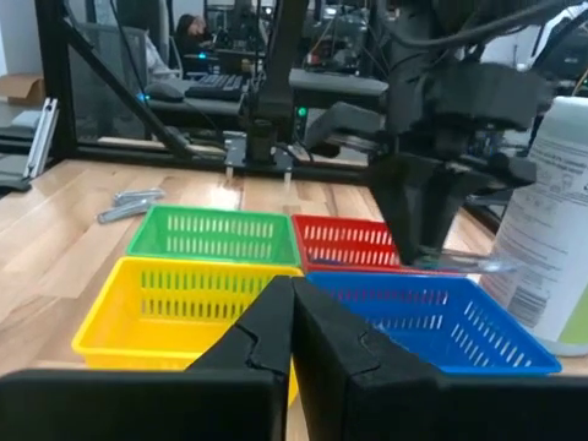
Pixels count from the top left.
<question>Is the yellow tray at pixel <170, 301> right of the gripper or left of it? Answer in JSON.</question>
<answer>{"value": "left"}</answer>
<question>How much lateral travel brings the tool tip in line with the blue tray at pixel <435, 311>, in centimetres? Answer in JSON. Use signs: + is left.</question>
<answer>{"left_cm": -14.7}</answer>
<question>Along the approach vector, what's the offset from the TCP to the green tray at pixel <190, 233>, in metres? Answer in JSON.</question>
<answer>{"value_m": 0.314}</answer>
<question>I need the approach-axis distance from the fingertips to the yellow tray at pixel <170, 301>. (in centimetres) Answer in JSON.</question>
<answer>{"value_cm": 20.0}</answer>
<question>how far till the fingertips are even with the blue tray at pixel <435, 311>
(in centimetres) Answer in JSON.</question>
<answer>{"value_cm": 20.9}</answer>
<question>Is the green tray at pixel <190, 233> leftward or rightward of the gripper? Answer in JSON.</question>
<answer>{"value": "left"}</answer>
